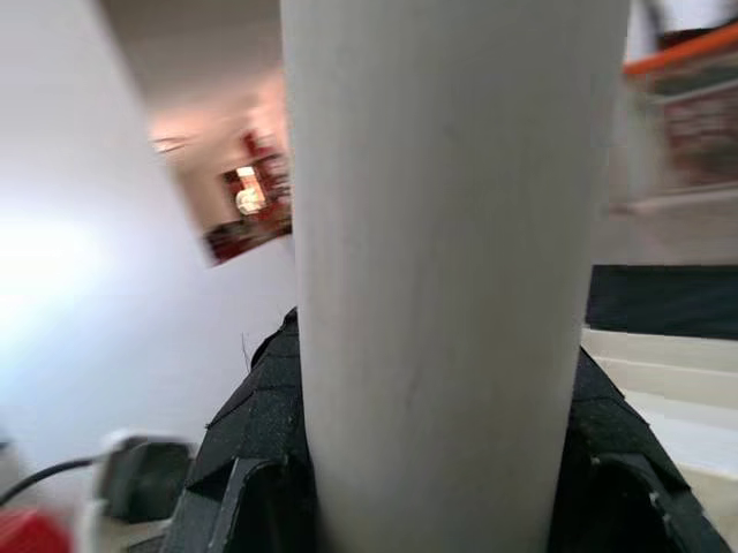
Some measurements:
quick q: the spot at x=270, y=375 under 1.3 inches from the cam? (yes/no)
No.
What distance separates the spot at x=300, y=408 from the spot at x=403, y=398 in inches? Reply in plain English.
approx 0.7 inches
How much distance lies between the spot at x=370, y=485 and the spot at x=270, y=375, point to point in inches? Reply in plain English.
approx 0.9 inches
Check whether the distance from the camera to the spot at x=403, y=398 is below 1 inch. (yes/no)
No.
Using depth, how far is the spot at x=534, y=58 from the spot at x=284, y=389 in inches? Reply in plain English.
2.1 inches or so.
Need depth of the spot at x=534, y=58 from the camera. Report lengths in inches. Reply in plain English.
The depth is 2.1 inches.
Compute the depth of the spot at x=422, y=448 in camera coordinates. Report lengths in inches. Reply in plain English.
Roughly 2.1 inches from the viewpoint.
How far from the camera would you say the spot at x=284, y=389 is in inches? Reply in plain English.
It's roughly 2.6 inches from the lens.
